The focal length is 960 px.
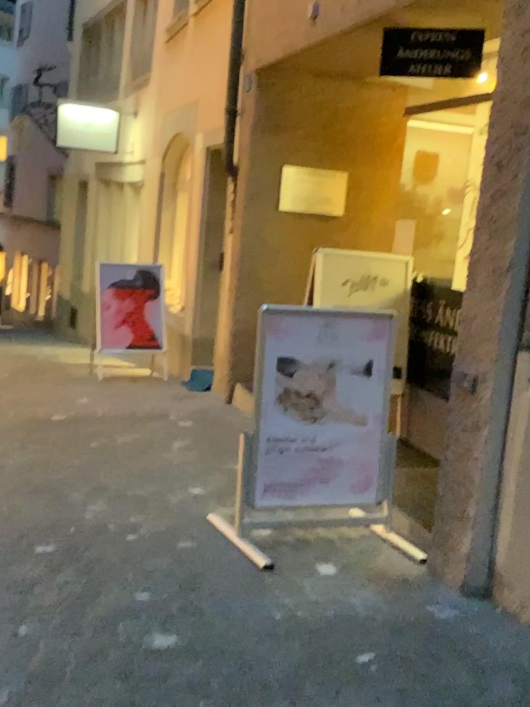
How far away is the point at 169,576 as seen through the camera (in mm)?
3640

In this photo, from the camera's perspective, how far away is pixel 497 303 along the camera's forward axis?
3.64 meters

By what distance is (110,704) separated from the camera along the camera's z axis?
2.61 meters

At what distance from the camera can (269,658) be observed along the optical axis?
118 inches

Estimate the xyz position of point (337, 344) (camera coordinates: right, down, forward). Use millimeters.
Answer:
(314, -39, 4160)

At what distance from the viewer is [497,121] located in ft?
11.9

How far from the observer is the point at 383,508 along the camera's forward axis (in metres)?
4.53

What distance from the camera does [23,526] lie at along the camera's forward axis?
13.4ft

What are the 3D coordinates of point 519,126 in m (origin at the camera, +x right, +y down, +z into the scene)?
(0.93, -0.83, 3.51)

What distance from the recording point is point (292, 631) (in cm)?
322

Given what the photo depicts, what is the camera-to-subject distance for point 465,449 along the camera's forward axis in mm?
3729

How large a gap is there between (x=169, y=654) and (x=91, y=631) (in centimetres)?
28

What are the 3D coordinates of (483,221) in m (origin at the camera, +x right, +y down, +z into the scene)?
(0.84, -0.51, 3.70)
